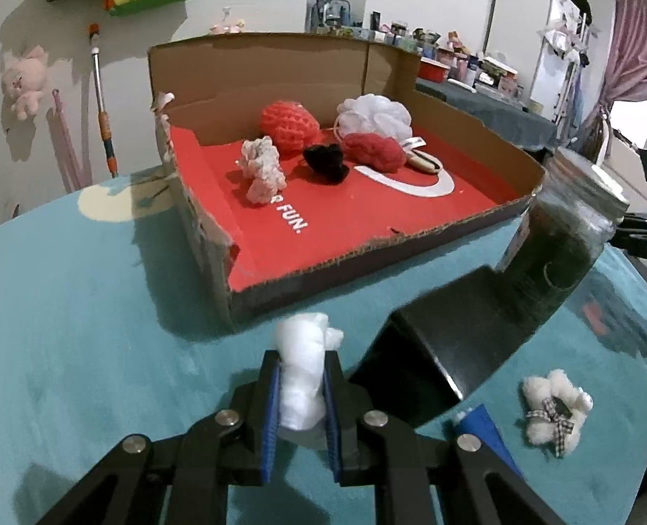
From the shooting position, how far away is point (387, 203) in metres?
0.274

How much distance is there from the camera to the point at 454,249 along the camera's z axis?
0.807 ft

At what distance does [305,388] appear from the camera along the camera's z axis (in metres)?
0.099

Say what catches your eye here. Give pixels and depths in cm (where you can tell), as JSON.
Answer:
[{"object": "black scrunchie", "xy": [325, 163], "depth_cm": 27.0}, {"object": "white mesh puff", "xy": [375, 113]}, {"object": "red knit ball", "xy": [289, 126], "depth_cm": 29.3}, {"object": "cardboard box", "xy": [279, 56], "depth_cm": 29.9}, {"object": "white cotton wad", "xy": [304, 361], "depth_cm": 10.3}, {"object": "red pom", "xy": [372, 151], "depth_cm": 31.3}]

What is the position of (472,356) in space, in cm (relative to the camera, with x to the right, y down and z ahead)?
(5.3, 3.2, 9.5)

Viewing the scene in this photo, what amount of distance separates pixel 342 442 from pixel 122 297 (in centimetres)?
16.9

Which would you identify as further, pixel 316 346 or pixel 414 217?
pixel 414 217

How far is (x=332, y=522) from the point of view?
9.6cm

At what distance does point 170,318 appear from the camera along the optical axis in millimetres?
162

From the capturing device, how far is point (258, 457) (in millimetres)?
64

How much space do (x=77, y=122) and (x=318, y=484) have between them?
1.234 m

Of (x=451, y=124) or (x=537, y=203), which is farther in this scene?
(x=451, y=124)

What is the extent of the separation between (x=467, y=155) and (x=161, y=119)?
0.356 meters

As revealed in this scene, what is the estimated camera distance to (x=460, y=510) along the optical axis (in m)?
0.046

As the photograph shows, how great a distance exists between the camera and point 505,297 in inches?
4.66

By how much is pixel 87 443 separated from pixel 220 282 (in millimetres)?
111

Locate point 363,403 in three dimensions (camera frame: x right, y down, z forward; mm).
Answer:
(13, 43, 87)

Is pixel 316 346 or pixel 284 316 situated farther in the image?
pixel 284 316
